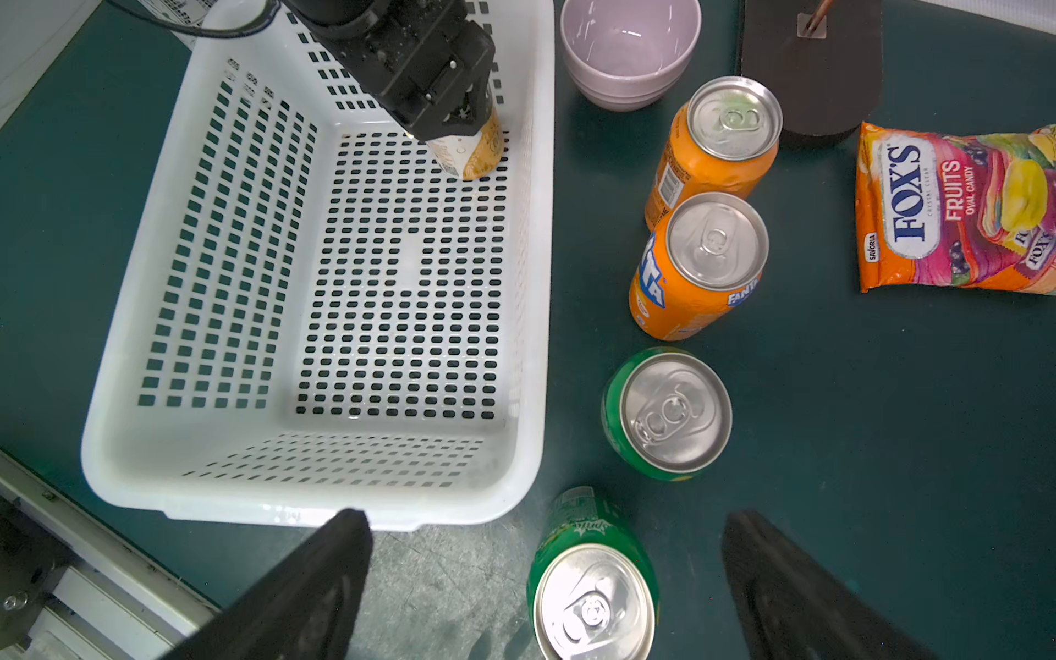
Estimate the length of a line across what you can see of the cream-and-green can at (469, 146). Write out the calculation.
Actual size ≈ 6.1 cm
Edge pixels: (445, 169), (498, 120)
Apparent size = √((498 - 445)² + (169 - 120)²) = 72 px
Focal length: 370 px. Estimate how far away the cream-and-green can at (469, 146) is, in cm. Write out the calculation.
Depth = focal length · actual size / apparent size = 370 · 6.1 / 72 = 31.3 cm
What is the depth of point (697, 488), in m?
0.29
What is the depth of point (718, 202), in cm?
21.6
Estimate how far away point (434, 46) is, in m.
0.21
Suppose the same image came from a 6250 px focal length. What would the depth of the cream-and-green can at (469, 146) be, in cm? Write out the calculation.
Depth = focal length · actual size / apparent size = 6250 · 6.1 / 72 = 529.5 cm
